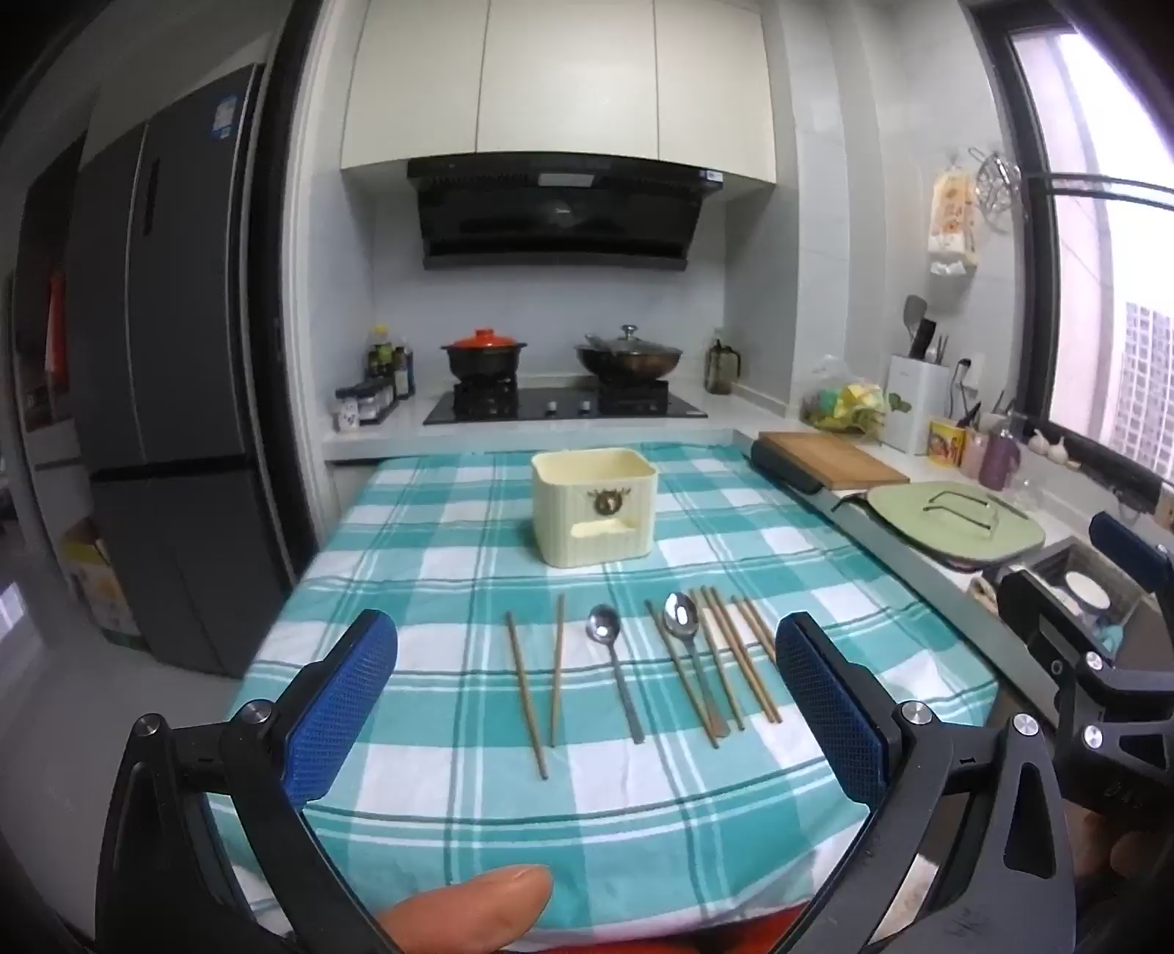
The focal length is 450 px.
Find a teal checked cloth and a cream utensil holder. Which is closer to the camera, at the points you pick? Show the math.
Teal checked cloth: at (670, 833), depth ≈ 25.3 cm
Cream utensil holder: at (593, 498), depth ≈ 57.4 cm
Comparison: 25.3 < 57.4
Closer to the camera: teal checked cloth
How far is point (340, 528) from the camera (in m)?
0.675
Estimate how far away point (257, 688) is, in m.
0.343
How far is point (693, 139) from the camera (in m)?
0.965
